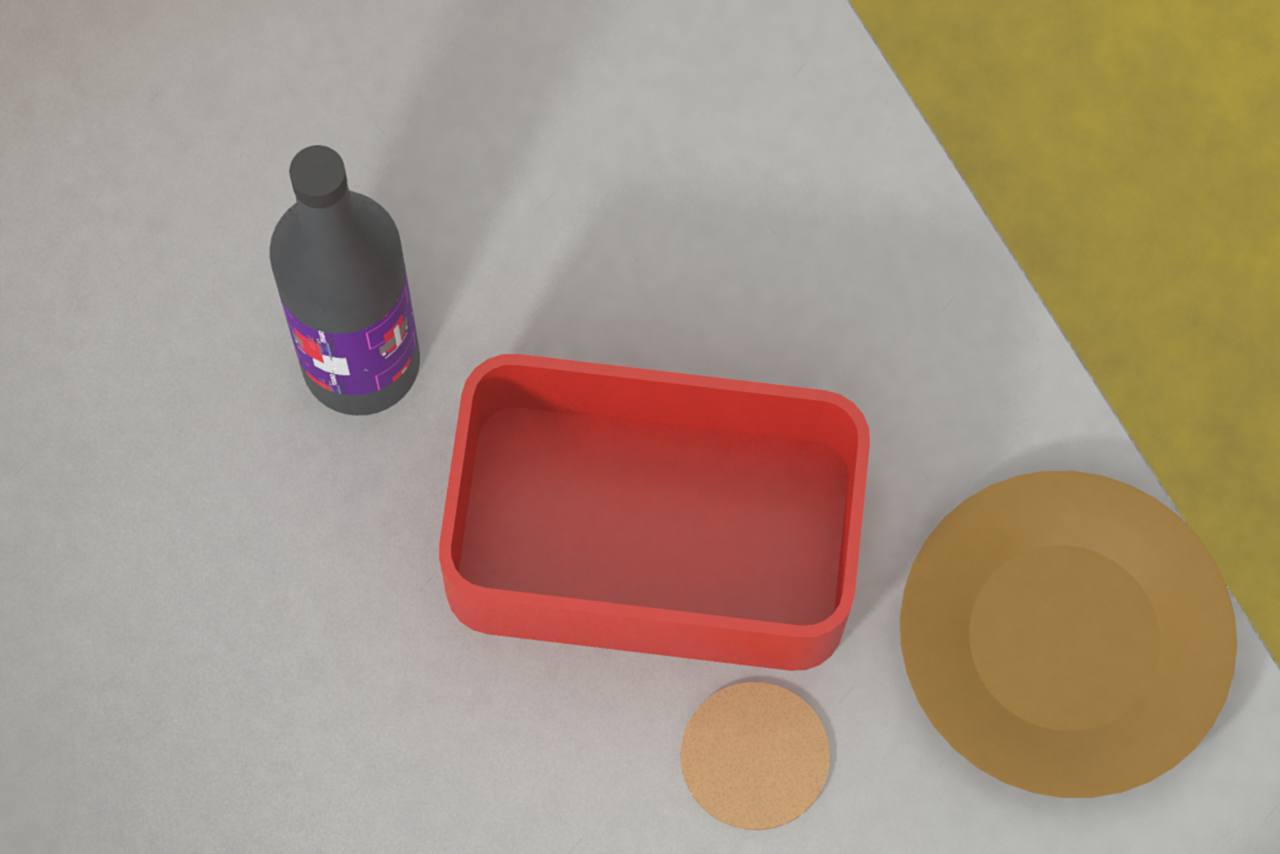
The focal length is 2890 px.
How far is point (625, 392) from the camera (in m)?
1.777
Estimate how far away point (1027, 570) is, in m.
1.799
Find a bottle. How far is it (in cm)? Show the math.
Location: (344, 289)
Edges: (278, 291), (405, 268)
Span in the image = √((405 - 278)² + (291 - 268)²) = 129 px
Real span ≈ 7.4 cm
Depth = focal length · real span / span in the image = 2890 · 7.4 / 129 = 165.8 cm
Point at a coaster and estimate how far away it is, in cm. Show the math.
Location: (755, 756)
Edges: (681, 756), (829, 756)
Span in the image = 829 - 681 = 148 px
Real span ≈ 9.0 cm
Depth = focal length · real span / span in the image = 2890 · 9.0 / 148 = 175.7 cm
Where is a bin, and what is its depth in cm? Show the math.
Location: (654, 511)
Edges: (447, 487), (860, 536)
Span in the image = √((860 - 447)² + (536 - 487)²) = 416 px
Real span ≈ 24.8 cm
Depth = focal length · real span / span in the image = 2890 · 24.8 / 416 = 172.3 cm
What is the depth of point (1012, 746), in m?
1.757
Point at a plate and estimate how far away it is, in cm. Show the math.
Location: (1068, 634)
Edges: (900, 634), (1236, 634)
Span in the image = 1236 - 900 = 336 px
Real span ≈ 20.6 cm
Depth = focal length · real span / span in the image = 2890 · 20.6 / 336 = 177.2 cm
